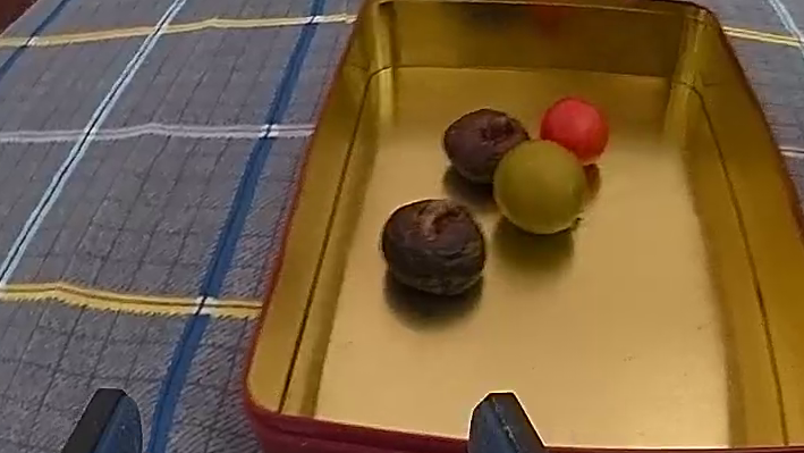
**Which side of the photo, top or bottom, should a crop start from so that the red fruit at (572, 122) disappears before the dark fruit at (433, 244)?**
Top

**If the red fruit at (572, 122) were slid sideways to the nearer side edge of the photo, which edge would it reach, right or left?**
Right

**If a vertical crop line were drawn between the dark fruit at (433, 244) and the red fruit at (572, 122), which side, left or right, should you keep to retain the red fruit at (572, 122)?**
Right

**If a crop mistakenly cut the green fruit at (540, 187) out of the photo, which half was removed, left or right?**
Right

